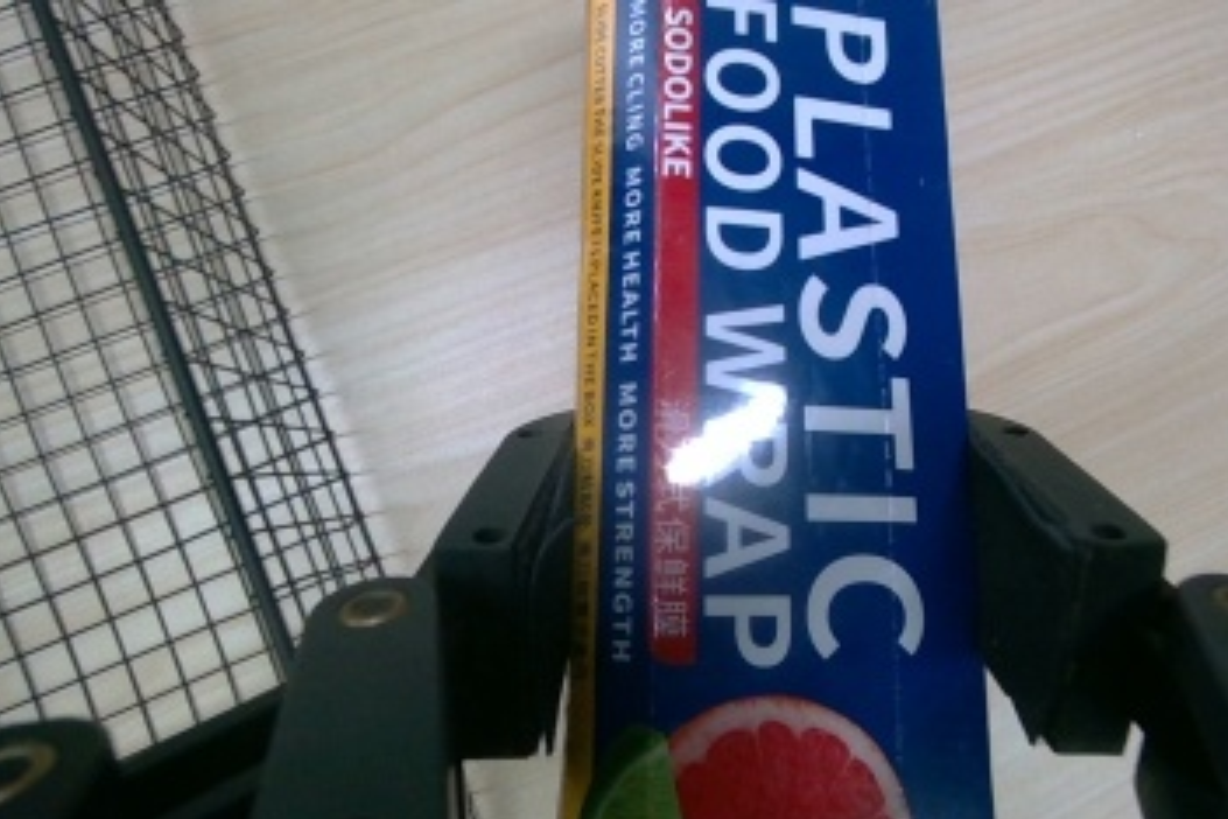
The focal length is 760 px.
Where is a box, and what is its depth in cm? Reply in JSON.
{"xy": [778, 698], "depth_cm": 7.8}
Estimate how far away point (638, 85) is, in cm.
9.5
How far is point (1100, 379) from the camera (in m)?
0.250
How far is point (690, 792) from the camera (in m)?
0.075
